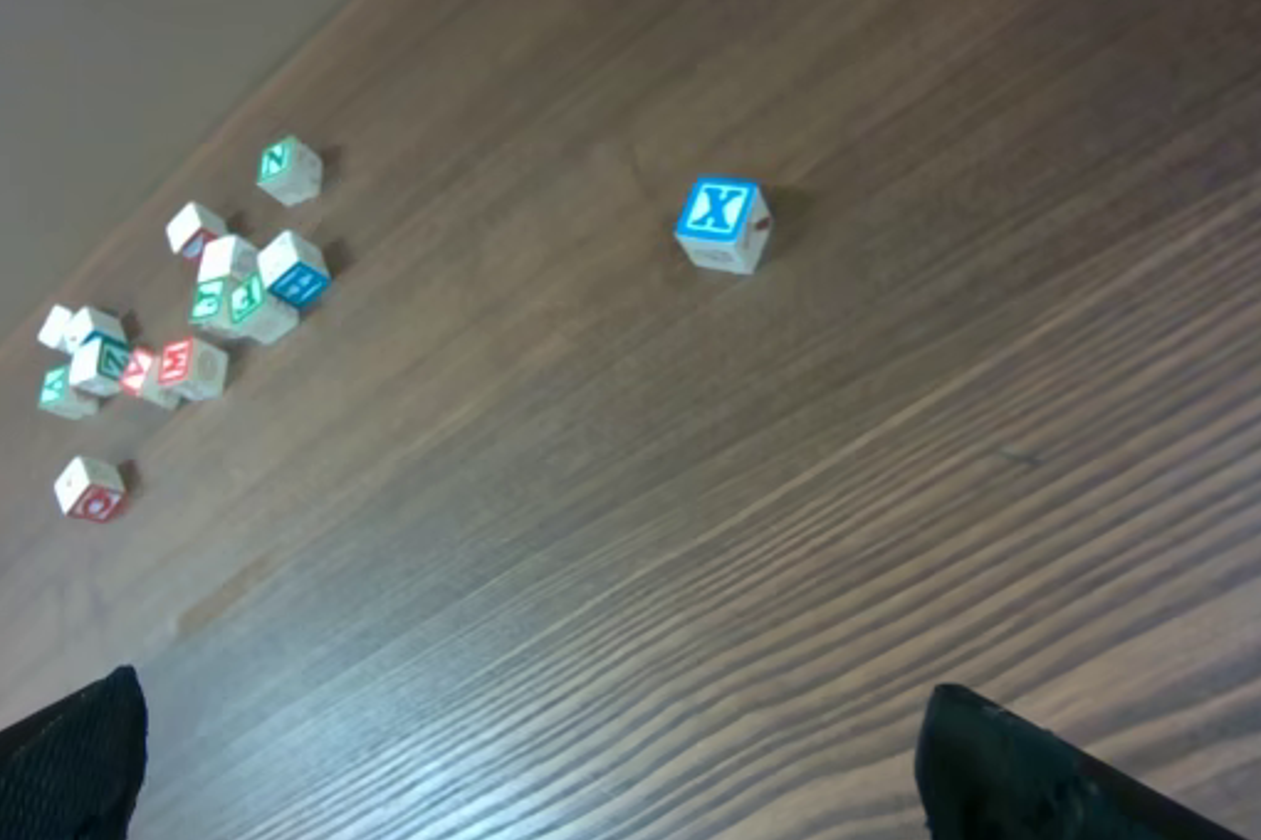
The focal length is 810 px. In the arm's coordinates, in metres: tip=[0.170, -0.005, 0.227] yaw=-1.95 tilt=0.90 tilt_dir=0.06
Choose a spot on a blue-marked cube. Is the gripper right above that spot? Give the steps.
Blue-marked cube: pixel (723, 228)
Going straight down, the gripper lands at: (840, 729)
Gap right in the picture: about -0.018 m
Gap up in the picture: about 0.203 m
Picture right, in the arm's axes = (cos(yaw), sin(yaw)) = (cos(-1.95), sin(-1.95)) = (-0.370, -0.929)
Picture up, in the arm's axes = (-sin(yaw), cos(yaw)) = (0.929, -0.370)
Move = gap right * picture right + gap up * picture up = -0.018 * (-0.370, -0.929) + 0.203 * (0.929, -0.370) = (0.195, -0.058) m
New position = tip + move = (0.170, -0.005) + (0.195, -0.058) = (0.365, -0.063) m
Length of the move = sqrt(0.195^2 + (-0.058)^2) = 0.203 m
Lined up (within 0.02 m)? 0.203 >= 0.02, so no
